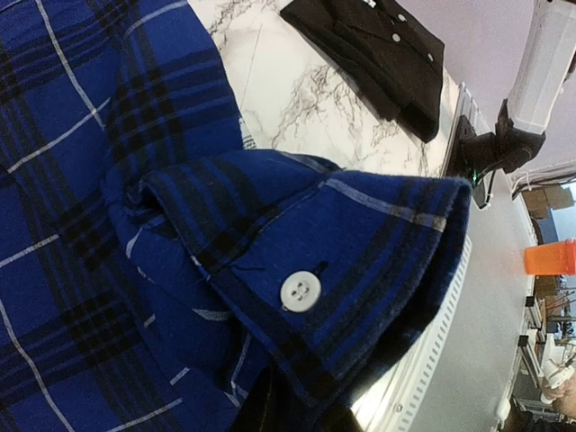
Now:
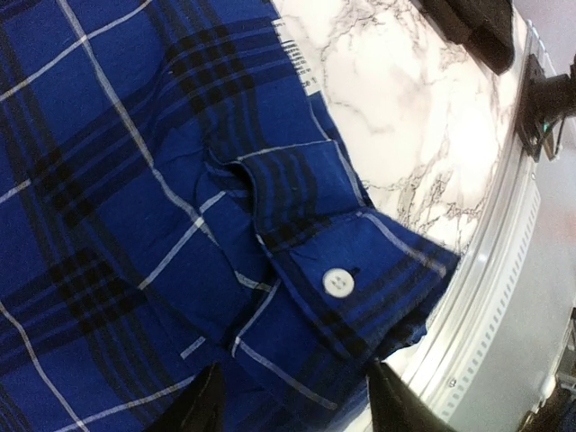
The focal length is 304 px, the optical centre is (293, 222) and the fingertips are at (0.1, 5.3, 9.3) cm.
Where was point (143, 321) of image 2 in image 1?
[139, 356]
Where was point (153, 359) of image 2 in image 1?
[148, 386]
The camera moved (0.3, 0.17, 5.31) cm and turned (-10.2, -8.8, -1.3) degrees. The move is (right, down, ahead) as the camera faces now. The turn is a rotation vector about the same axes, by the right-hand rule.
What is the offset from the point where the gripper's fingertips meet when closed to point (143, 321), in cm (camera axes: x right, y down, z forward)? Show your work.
In image 1: (139, 356)
Lens distortion: too large to triangulate
Depth ≈ 13.2 cm
Right of the camera ≈ -7.4 cm
Down from the camera ≈ 4.9 cm
From the fingertips = (right, down, depth) - fingertips = (-7.4, 4.9, 13.2) - (0.1, 5.3, 9.3) = (-7.5, -0.4, 3.9) cm
If I closed now, would that point be between the fingertips? no
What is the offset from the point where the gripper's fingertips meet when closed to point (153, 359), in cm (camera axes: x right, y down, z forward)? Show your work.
In image 1: (148, 386)
Lens distortion: too large to triangulate
Depth ≈ 13.2 cm
Right of the camera ≈ -7.1 cm
Down from the camera ≈ 7.0 cm
From the fingertips = (right, down, depth) - fingertips = (-7.1, 7.0, 13.2) - (0.1, 5.3, 9.3) = (-7.2, 1.7, 3.9) cm
If I closed now, would that point be between the fingertips? no
